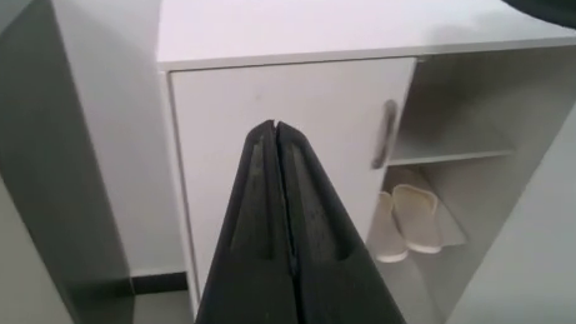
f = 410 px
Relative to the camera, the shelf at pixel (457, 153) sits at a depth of 61.4 cm.
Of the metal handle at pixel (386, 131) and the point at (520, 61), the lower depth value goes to the metal handle at pixel (386, 131).
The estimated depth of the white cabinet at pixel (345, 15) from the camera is 46.0 cm.
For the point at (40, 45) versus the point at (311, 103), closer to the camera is the point at (311, 103).
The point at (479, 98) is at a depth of 69.7 cm.
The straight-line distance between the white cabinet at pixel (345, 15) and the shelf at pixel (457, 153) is 28.1 cm.
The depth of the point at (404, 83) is 43.7 cm.
